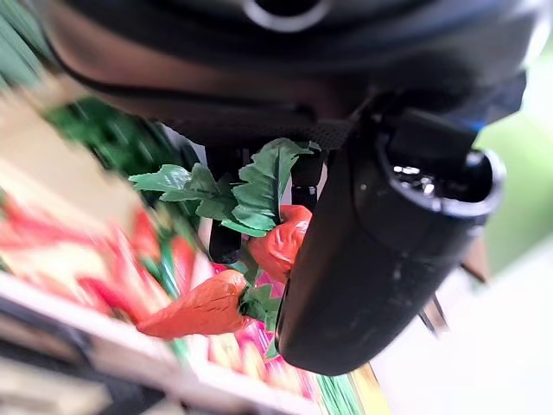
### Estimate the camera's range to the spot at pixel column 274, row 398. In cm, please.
47.6 centimetres

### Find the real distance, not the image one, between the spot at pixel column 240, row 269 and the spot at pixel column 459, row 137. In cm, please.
10.9 centimetres

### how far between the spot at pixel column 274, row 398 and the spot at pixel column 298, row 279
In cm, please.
50.2 centimetres

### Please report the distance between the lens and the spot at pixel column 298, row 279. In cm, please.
7.9 centimetres

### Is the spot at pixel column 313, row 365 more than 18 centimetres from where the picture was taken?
No

